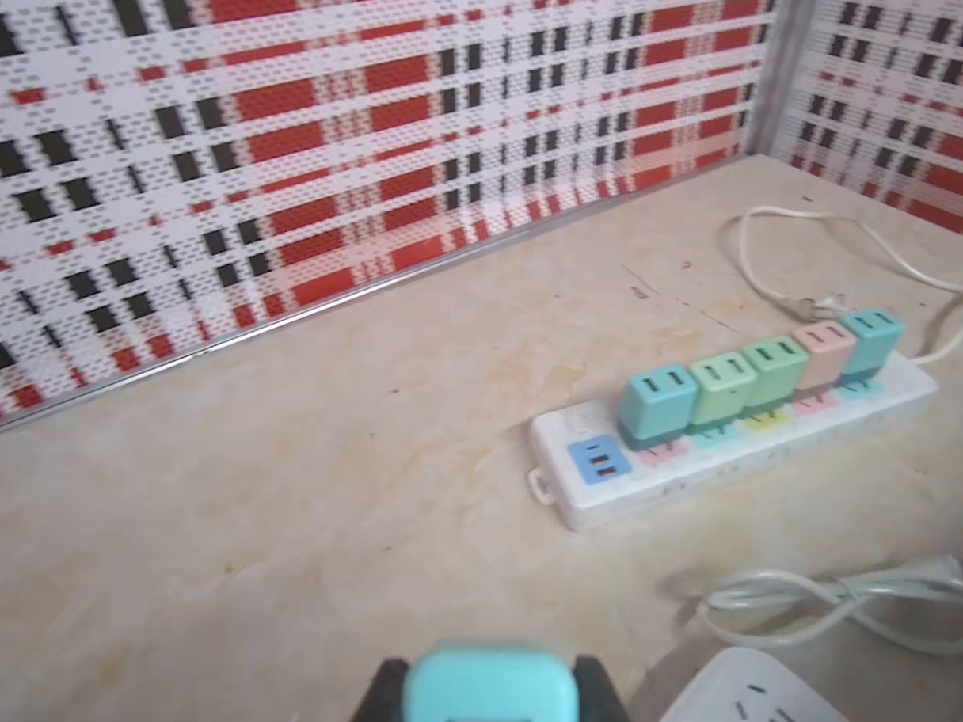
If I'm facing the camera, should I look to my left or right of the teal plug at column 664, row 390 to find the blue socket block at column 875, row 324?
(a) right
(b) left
(b)
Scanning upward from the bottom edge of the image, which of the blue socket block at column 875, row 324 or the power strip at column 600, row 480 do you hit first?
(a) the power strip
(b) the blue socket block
(a)
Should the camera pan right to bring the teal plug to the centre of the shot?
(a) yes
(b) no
(a)
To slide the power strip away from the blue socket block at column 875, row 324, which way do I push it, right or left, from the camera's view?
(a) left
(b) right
(a)
